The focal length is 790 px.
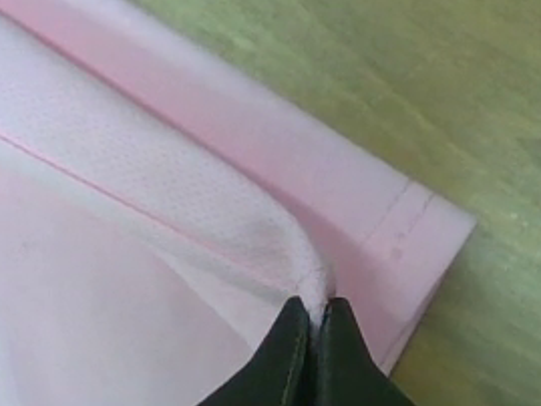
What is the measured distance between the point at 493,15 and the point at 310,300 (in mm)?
88

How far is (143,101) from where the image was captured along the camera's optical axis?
20.8 centimetres

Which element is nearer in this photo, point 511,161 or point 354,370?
point 354,370

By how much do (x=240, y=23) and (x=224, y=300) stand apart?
0.234ft

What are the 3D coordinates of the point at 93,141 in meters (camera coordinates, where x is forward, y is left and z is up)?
(0.204, 0.044, 0.015)

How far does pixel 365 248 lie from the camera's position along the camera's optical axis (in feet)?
0.650

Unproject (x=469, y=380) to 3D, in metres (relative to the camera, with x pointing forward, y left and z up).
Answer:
(0.196, -0.051, -0.045)

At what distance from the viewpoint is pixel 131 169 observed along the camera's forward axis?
0.202 meters

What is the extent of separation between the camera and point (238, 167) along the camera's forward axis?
0.203m

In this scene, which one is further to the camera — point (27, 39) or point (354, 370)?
point (27, 39)

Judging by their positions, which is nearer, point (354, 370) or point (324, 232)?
point (354, 370)

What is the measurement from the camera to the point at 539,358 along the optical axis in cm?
19.3

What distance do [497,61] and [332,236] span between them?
0.061 meters

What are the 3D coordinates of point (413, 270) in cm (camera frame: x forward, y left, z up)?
(19.6, -3.6, -1.7)

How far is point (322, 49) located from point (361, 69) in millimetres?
11

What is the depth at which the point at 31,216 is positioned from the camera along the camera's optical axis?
0.696 feet

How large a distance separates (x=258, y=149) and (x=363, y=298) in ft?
0.151

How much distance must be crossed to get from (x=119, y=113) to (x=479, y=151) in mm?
91

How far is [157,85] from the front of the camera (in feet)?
0.681

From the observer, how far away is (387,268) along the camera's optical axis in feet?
0.646

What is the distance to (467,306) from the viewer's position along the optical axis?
0.643ft
